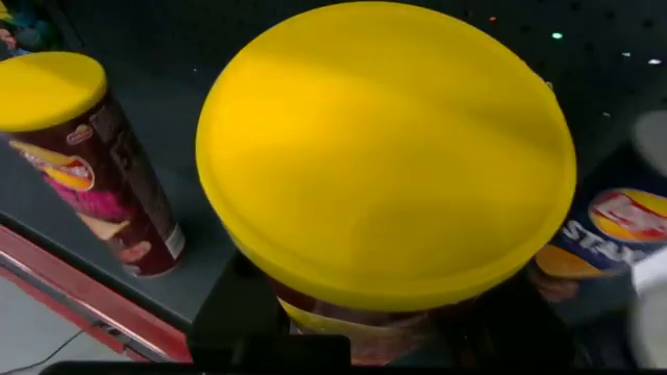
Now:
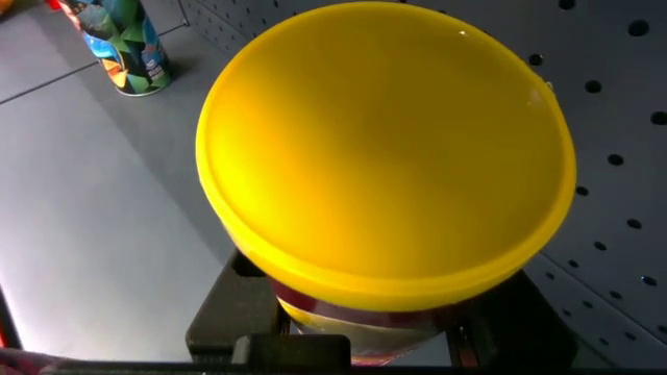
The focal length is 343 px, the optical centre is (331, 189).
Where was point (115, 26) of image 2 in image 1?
[43, 42]
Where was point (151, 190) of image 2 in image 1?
hidden
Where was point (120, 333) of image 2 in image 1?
hidden
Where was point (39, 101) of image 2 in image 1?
out of view
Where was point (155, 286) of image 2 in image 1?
hidden
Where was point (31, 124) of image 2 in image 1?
out of view
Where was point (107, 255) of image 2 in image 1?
hidden
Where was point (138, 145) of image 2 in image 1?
hidden
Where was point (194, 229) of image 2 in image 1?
hidden
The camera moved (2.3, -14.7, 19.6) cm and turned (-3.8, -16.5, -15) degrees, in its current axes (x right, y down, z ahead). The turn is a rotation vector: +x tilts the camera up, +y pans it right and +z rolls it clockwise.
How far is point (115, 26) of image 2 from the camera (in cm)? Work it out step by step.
In image 1: (43, 42)
Lens distortion: small
With the camera's turn undone = (43, 42) rotated by (3.8, 16.5, 15) degrees = (216, -10)
Disparity in x = 216 - 115 = 101 px
Pixels from centre = 216 - 331 = -115 px
Depth = (focal length * move right - pixels from centre * move ahead) / disparity = (343 * 2.3 - (-115) * 19.6) / 101 = (788.9 - (-2254)) / 101 = 3042.9 / 101 = 30.1 cm
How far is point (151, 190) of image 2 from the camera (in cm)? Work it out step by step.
In image 1: hidden, so can't triangulate
Depth ~ 30.8 cm
